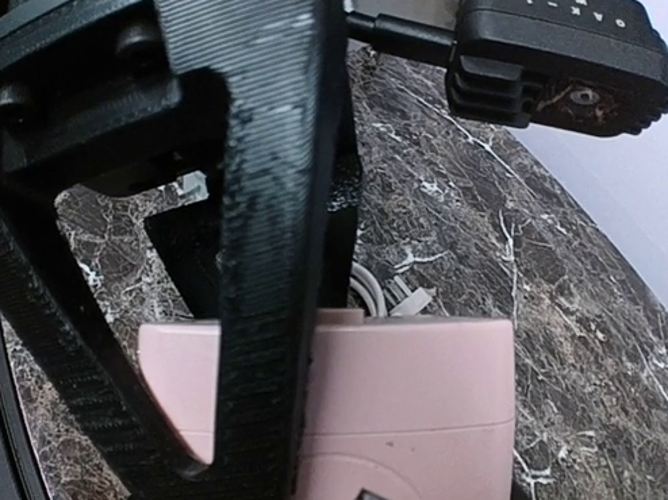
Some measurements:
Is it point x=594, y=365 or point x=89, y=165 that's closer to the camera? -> Point x=89, y=165
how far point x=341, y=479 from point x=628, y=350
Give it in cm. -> Roughly 53 cm
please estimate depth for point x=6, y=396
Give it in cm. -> Roughly 26 cm
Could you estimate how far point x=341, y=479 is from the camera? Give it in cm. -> Roughly 6 cm
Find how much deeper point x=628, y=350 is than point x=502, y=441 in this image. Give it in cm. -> Roughly 39 cm
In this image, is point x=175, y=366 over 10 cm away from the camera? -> No
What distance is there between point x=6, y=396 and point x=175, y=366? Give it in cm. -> Roughly 30 cm
